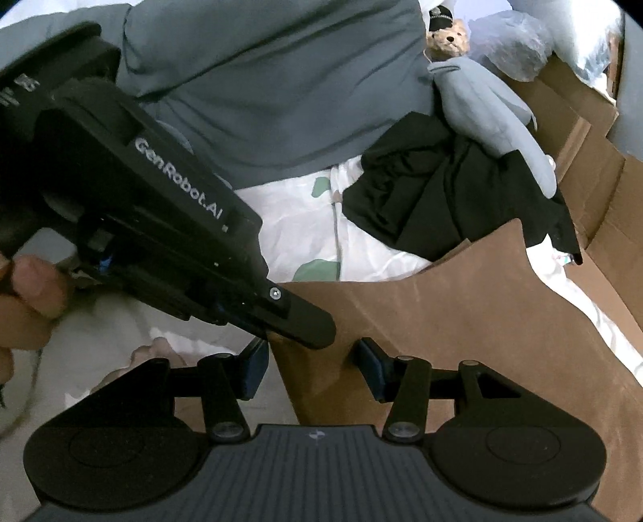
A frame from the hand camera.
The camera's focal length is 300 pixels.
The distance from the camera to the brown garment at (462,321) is 24.7 centimetres.
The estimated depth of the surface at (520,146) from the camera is 32.6 centimetres.
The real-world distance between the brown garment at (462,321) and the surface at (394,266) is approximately 9.6 centimetres.
